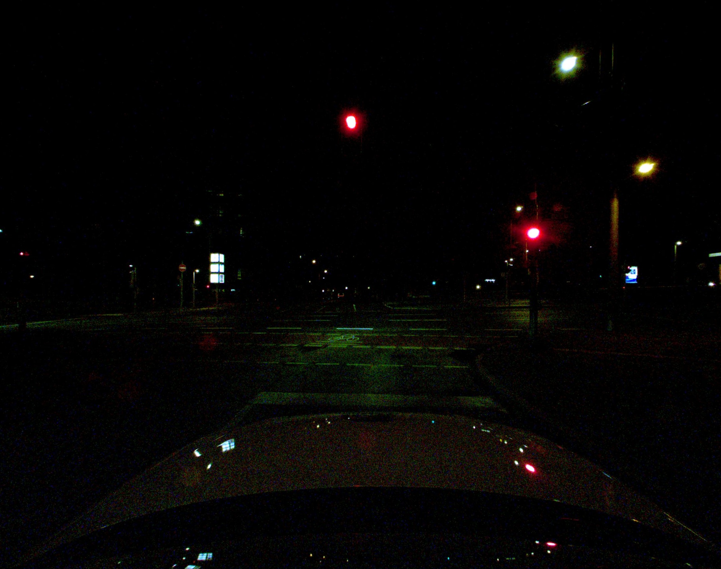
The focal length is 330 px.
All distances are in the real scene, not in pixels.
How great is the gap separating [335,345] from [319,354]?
4.23 ft

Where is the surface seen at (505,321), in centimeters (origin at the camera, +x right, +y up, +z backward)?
(692, -176, -1555)

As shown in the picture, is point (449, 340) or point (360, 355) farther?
point (449, 340)

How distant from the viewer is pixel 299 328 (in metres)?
13.5

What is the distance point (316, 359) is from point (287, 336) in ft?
13.5

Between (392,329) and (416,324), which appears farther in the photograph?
(416,324)

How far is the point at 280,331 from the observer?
1261cm

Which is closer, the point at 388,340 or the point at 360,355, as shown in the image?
the point at 360,355

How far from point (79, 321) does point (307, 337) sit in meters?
20.4

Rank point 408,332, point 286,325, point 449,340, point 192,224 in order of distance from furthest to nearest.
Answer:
point 192,224 > point 286,325 > point 408,332 > point 449,340

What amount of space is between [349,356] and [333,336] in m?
3.31

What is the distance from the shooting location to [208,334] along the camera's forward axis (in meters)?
11.8

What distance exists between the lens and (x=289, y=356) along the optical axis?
780 centimetres

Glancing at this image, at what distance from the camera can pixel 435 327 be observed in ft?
45.0

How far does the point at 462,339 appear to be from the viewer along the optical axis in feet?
34.3

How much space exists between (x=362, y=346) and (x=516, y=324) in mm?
8562

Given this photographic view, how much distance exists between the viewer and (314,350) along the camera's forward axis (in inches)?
336

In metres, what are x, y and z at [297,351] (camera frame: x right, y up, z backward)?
(-1.62, -1.71, -8.42)

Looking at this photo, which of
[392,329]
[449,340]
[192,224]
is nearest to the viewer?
[449,340]

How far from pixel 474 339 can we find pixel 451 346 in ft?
5.66

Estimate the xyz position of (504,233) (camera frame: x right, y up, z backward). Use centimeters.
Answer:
(2135, 734, -4842)

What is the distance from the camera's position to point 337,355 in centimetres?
787

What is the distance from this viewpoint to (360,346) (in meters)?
9.09
